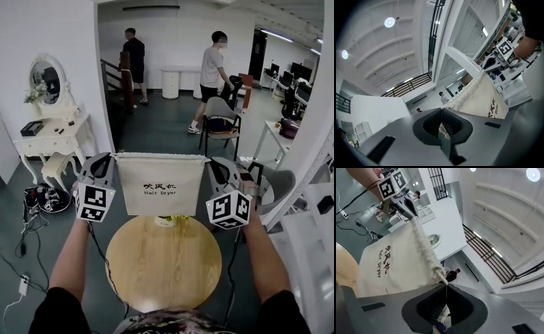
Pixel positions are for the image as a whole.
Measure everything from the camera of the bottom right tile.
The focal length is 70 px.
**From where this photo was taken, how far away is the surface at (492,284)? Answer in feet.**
7.1

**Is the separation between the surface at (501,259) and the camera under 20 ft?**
yes

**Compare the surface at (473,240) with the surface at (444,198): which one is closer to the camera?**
surface at (473,240)

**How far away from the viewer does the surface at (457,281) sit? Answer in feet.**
12.2

